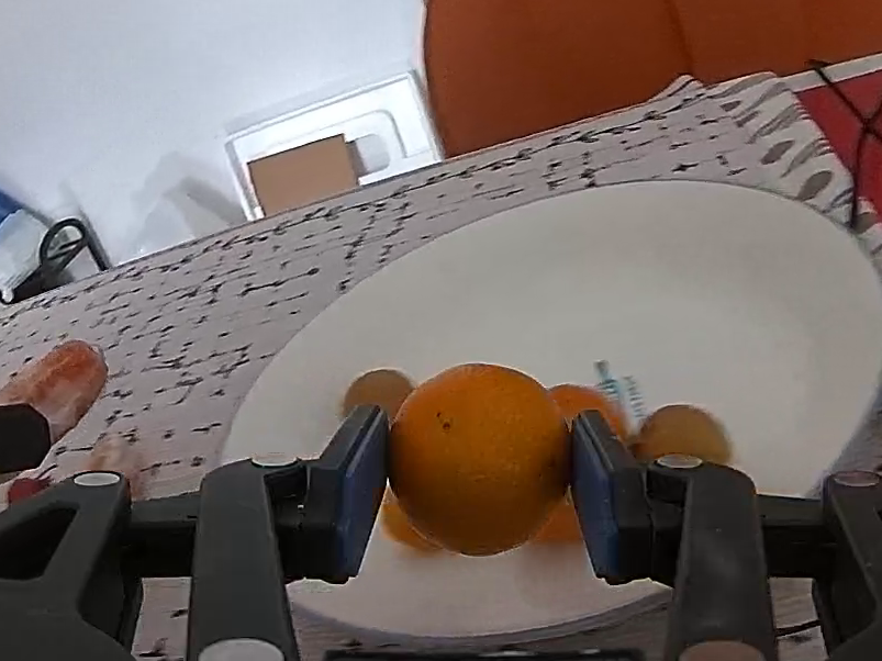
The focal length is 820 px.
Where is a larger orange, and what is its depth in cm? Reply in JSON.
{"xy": [481, 437], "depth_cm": 12.3}
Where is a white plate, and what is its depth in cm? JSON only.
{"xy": [737, 303], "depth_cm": 26.5}
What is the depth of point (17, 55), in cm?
177.0
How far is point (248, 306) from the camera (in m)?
0.427
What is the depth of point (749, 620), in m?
0.062
